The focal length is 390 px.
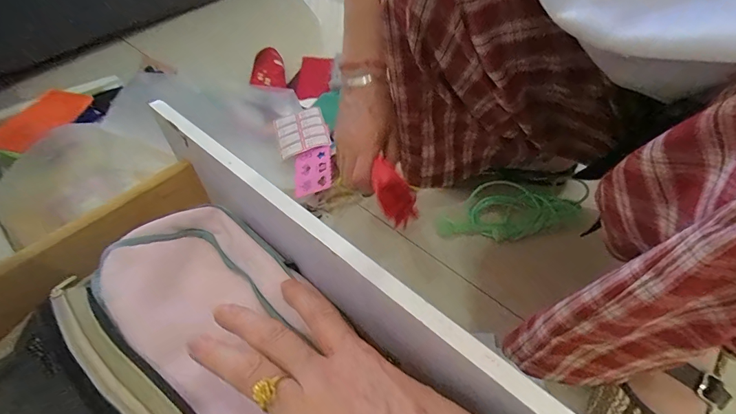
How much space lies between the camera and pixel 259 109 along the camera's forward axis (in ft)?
2.415

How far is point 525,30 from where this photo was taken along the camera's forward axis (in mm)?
300

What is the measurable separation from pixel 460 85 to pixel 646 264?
0.767 ft

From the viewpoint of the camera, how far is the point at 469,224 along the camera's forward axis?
1.829ft

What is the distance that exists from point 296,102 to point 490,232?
432 millimetres

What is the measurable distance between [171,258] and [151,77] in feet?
1.721

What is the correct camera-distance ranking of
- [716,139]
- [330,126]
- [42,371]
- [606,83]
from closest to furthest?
[716,139]
[42,371]
[606,83]
[330,126]

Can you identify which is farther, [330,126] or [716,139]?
[330,126]

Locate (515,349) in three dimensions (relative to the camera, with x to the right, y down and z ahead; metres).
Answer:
(0.129, 0.125, 0.340)

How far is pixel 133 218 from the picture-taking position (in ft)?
1.079

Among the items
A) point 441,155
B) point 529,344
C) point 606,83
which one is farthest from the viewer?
point 441,155

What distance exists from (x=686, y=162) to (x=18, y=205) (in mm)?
712

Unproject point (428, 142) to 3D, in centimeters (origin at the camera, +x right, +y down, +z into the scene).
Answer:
(7.5, -7.9, 47.9)

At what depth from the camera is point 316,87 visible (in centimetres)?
95.0

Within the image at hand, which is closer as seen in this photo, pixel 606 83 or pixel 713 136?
pixel 713 136

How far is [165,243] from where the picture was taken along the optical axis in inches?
11.86

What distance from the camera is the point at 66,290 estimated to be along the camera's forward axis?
0.276 meters

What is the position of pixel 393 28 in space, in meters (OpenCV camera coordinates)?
(0.023, -0.163, 0.353)

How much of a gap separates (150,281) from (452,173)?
0.388 m

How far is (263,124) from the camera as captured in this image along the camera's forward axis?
0.744 m

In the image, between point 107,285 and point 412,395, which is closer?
point 412,395

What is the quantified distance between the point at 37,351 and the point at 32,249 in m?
0.075

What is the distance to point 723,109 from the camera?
0.153m
